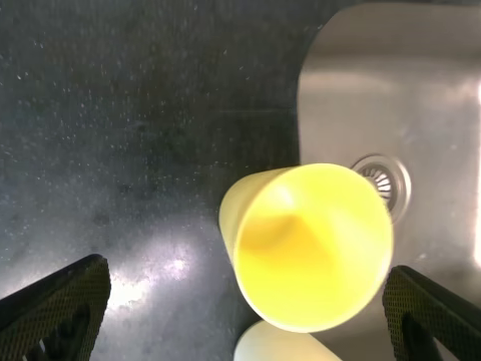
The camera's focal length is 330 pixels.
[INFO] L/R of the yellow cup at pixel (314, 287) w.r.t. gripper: Right
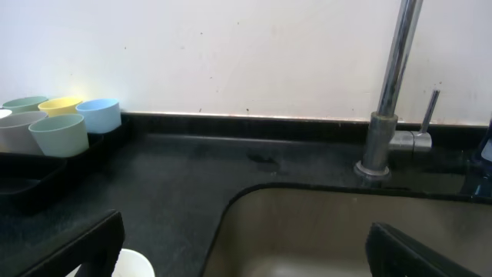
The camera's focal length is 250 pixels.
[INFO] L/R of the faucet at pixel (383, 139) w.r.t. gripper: Right
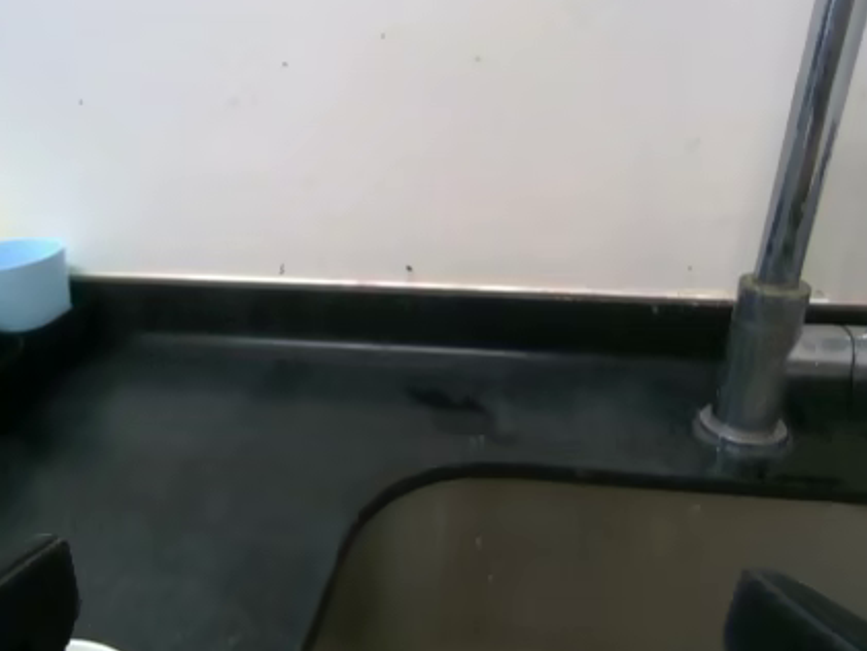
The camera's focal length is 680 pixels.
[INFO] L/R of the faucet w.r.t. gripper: Right
